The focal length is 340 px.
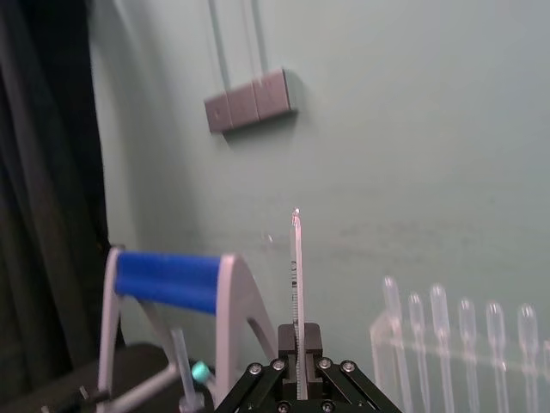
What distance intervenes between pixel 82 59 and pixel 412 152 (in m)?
1.109

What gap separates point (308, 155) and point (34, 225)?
719mm

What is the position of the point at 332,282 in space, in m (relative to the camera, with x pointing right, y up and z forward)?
(0.123, -0.162, 0.778)

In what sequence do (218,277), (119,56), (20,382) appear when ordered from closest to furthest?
(218,277) < (20,382) < (119,56)

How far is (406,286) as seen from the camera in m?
0.667

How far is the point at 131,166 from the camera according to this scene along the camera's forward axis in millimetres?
1227

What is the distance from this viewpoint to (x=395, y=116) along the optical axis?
61.9cm

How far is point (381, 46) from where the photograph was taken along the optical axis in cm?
61.0

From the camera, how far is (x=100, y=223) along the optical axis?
112.8cm

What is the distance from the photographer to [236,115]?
808 mm

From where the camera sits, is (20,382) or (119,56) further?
(119,56)

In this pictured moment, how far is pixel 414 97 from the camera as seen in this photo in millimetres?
593

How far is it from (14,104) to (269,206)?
668 mm

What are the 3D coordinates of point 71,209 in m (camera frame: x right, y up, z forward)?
(-0.539, 0.006, 0.875)

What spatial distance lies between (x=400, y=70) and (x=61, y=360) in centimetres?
109.1

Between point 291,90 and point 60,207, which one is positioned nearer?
point 291,90

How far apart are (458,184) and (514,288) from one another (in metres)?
0.192

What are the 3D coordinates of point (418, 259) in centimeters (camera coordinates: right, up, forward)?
(26.7, -9.1, 64.4)

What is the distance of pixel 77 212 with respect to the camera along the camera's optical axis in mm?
889

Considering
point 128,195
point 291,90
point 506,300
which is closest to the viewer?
point 506,300

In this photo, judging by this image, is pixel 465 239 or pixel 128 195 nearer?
pixel 465 239

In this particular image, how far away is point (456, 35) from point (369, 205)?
322mm

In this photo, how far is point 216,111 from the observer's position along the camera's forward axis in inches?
33.38
